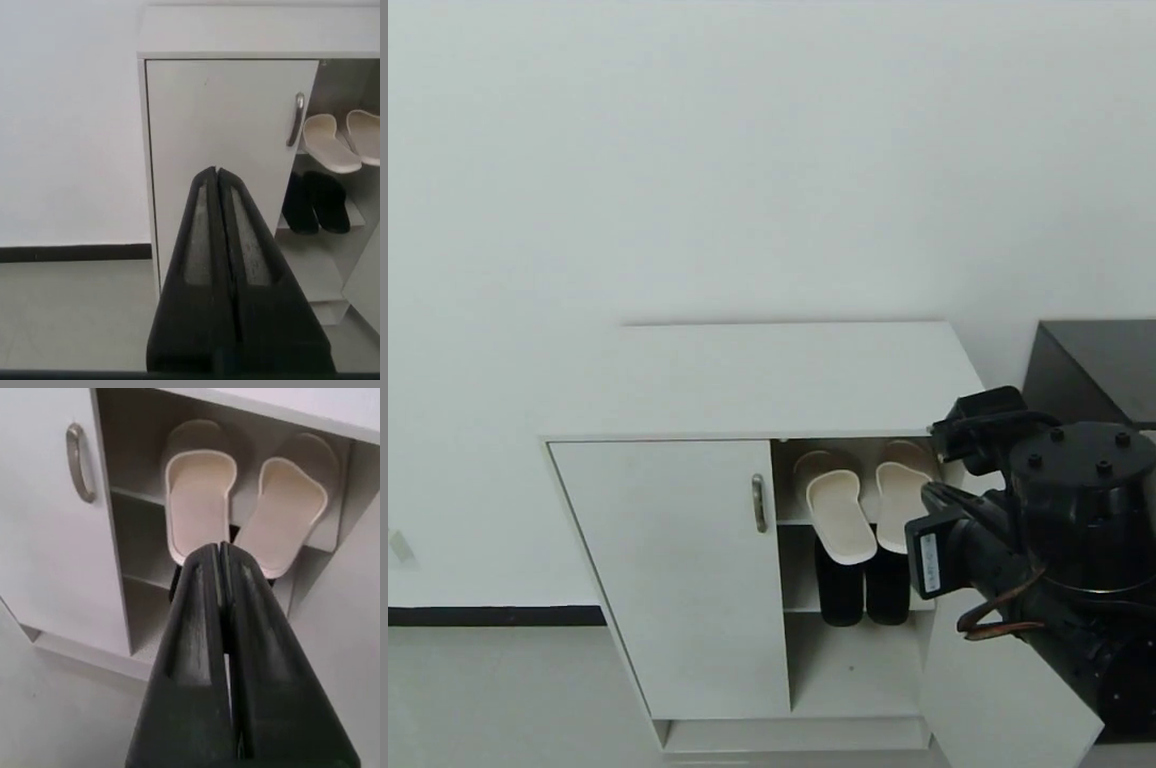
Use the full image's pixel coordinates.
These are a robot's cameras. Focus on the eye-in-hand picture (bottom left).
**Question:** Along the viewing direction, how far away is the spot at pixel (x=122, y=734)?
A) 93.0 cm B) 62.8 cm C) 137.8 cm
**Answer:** A)

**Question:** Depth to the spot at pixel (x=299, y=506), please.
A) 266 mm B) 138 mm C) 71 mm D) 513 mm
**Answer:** D)

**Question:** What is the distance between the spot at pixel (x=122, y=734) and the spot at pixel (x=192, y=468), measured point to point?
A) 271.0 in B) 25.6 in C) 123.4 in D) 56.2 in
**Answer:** B)

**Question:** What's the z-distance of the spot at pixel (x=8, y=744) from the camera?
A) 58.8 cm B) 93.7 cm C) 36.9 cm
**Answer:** B)

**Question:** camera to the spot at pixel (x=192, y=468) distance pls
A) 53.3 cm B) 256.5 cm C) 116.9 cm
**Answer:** A)

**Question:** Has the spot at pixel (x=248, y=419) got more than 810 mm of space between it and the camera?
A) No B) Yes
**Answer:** A)

